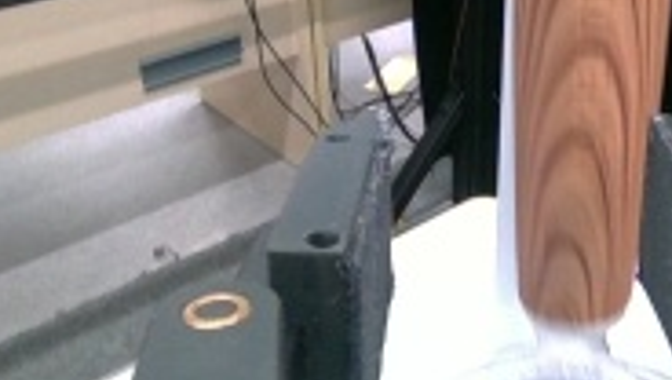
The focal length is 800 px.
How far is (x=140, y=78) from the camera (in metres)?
1.566

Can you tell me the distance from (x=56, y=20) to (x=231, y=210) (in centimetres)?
59.0

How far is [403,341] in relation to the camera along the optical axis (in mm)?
569

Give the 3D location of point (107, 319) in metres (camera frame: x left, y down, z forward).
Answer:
(0.422, 0.241, 1.574)

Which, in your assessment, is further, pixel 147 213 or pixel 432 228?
pixel 147 213

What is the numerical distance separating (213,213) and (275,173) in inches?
7.75

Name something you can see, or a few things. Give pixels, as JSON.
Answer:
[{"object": "wooden-handled utensil", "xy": [593, 27]}]

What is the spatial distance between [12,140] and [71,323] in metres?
0.359

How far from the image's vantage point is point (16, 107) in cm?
146.1

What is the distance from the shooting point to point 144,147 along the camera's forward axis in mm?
2101

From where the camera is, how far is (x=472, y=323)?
0.574m

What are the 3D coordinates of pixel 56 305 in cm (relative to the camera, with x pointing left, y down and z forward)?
(52.9, 21.8, 161.8)

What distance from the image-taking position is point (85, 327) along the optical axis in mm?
1561

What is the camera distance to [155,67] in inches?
62.00

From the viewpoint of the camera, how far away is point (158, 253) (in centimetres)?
172.9

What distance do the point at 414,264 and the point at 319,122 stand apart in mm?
1223
